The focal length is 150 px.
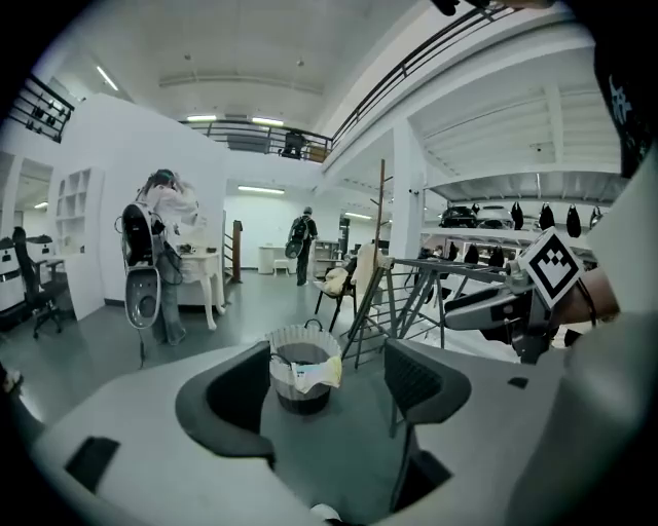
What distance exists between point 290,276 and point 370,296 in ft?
10.631

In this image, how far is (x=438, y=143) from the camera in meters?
1.659

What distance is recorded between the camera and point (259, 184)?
144.39 inches

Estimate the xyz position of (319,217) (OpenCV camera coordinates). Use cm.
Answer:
(-23.7, -145.6, 461.7)

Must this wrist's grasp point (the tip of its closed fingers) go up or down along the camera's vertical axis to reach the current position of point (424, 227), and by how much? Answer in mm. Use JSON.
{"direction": "up", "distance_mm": 405}

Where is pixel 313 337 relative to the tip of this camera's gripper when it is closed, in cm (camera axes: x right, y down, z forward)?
(-9.6, 40.7, 82.3)

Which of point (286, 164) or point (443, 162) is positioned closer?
point (443, 162)

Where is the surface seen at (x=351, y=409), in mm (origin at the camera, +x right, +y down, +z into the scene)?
(140, 840, 706)

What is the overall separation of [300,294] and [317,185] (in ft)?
8.761

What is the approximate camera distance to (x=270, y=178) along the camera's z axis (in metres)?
3.172

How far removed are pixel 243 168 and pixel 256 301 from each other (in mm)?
2838

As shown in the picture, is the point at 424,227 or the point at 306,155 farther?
the point at 306,155

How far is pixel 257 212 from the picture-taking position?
391.0 cm

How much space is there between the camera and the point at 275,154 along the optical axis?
2.970 metres

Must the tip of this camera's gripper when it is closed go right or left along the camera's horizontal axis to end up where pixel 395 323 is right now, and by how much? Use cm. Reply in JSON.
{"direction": "right", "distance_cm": 28.9}

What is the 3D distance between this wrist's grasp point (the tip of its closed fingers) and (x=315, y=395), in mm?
842

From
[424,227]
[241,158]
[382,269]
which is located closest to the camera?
[382,269]

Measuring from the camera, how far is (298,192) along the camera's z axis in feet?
13.976

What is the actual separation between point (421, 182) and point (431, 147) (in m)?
1.359

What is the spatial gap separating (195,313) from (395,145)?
2.971 meters

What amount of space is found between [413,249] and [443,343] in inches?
33.77

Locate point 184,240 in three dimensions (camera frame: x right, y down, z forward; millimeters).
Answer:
(-1551, -264, 1339)

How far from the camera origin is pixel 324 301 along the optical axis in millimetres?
2414

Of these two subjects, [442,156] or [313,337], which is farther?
[442,156]

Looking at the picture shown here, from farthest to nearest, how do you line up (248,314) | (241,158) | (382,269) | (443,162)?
(241,158), (443,162), (248,314), (382,269)

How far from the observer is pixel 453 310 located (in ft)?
0.571

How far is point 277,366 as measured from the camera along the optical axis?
0.605 metres
